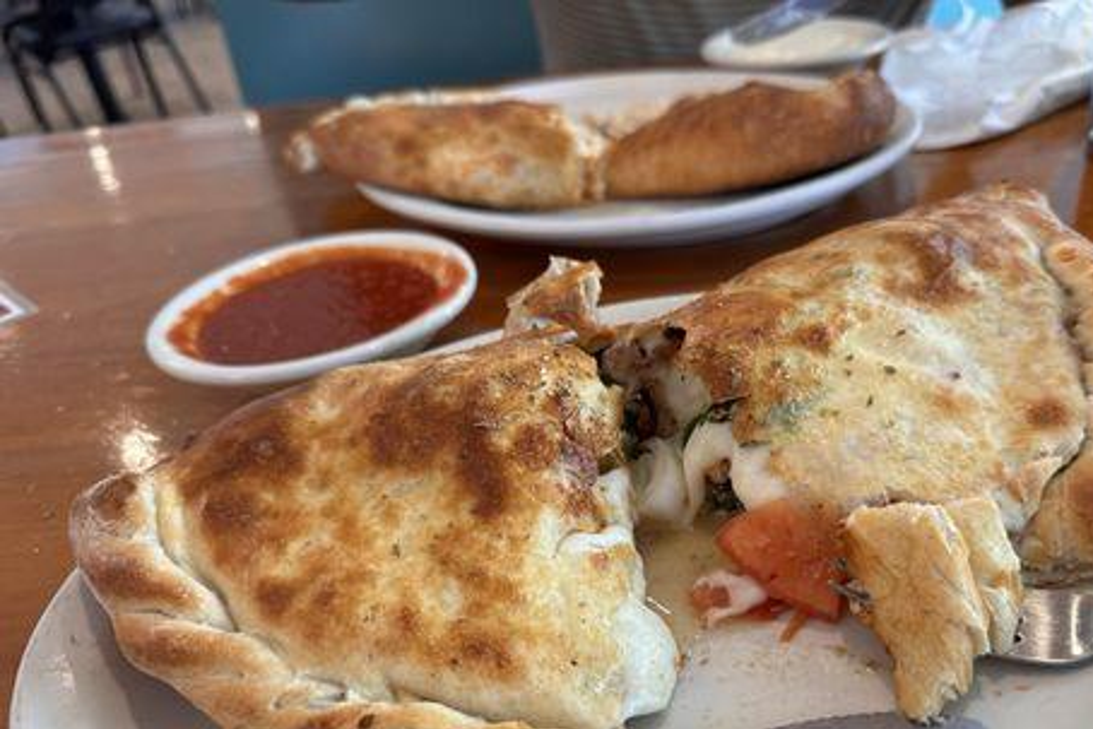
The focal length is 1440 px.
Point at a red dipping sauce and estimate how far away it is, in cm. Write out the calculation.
Pixel: (314, 304)
Edge pixels: (169, 340), (463, 268)
Span in pixels = √((463 - 169)² + (340 - 268)²) = 303 px
Actual span ≈ 11.5 cm
Distance = focal length × actual span / span in pixels = 1440 × 11.5 / 303 = 54.7 cm
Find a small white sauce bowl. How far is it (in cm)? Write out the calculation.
Pixel: (309, 362)
Edge pixels: (148, 352), (475, 275)
Span in pixels = √((475 - 148)² + (352 - 275)²) = 336 px
Actual span ≈ 11.8 cm
Distance = focal length × actual span / span in pixels = 1440 × 11.8 / 336 = 50.6 cm
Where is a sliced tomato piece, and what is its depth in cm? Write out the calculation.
Pixel: (788, 554)
Edge pixels: (735, 516), (841, 600)
Span in pixels = √((841 - 735)² + (600 - 516)²) = 135 px
Actual span ≈ 3.7 cm
Distance = focal length × actual span / span in pixels = 1440 × 3.7 / 135 = 39.5 cm
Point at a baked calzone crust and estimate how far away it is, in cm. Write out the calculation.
Pixel: (396, 578)
Edge pixels: (73, 544), (641, 597)
Span in pixels = √((641 - 73)² + (597 - 544)²) = 570 px
Actual span ≈ 15.0 cm
Distance = focal length × actual span / span in pixels = 1440 × 15.0 / 570 = 37.9 cm
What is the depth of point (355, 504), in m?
0.389
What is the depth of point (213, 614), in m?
0.380
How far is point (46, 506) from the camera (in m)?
0.478
